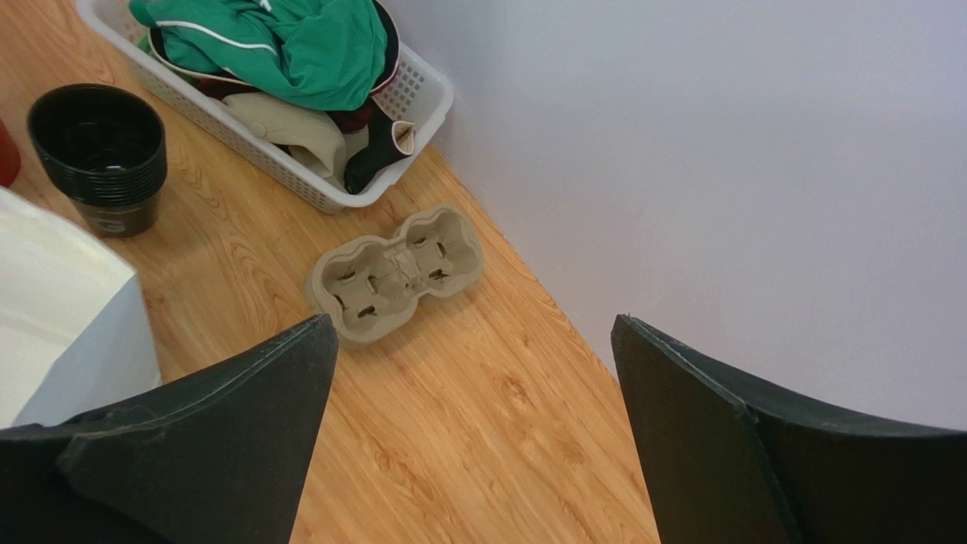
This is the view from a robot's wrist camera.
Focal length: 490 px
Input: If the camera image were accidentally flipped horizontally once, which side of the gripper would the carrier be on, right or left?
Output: right
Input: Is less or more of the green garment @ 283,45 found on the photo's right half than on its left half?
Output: less
